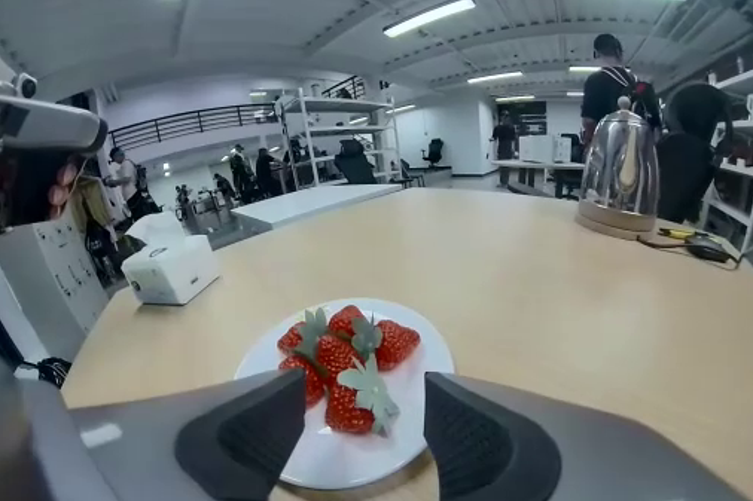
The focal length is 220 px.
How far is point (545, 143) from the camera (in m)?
1.532
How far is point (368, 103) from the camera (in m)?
3.219
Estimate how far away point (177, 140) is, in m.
5.000
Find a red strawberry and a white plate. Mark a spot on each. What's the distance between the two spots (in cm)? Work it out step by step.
Red strawberry: pixel (401, 341), depth ≈ 14.0 cm
White plate: pixel (328, 460), depth ≈ 8.9 cm
Offset in the image plane ≈ 6.2 cm
Depth offset = 14.0 − 8.9 = 5.1 cm
Total distance = √(offset in the image plane² + depth offset²) = √(6.2² + 5.1²) = 8.0 cm
